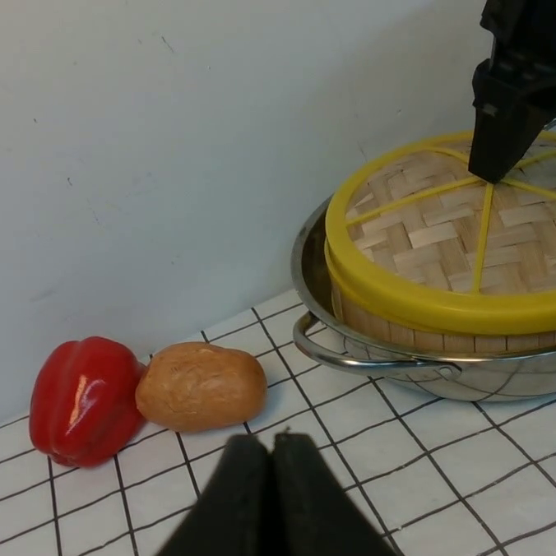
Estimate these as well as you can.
The distance separating the lid at (533, 276) and the shiny steel pot at (482, 377) is roughly 3 inches.
The red bell pepper at (83, 422) appears at a camera distance of 20 inches.
The picture puts the lid at (533, 276) at a depth of 18 inches.
The span of the red bell pepper at (83, 422) from edge to edge is 3 inches.
The camera sees the shiny steel pot at (482, 377) at a depth of 18 inches.
